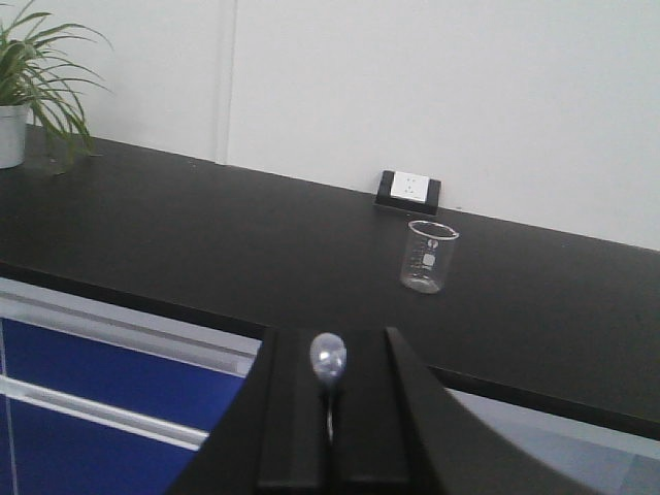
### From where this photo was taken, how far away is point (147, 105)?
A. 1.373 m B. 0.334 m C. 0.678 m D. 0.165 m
A.

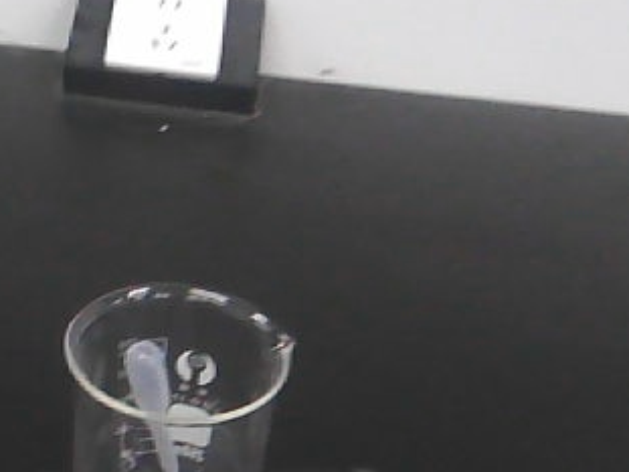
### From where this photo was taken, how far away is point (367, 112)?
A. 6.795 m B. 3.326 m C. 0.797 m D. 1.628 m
C.

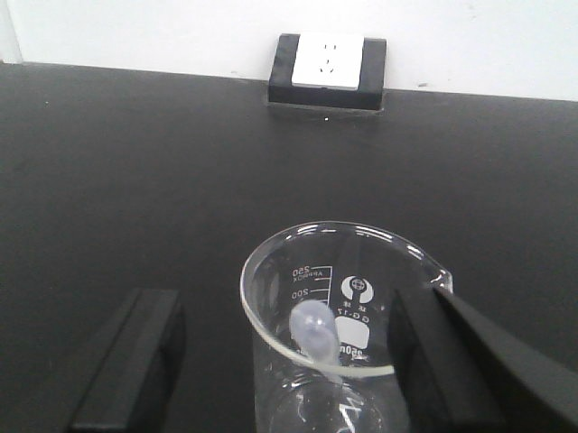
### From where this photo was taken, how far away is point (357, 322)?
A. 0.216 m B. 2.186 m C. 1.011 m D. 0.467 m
A.

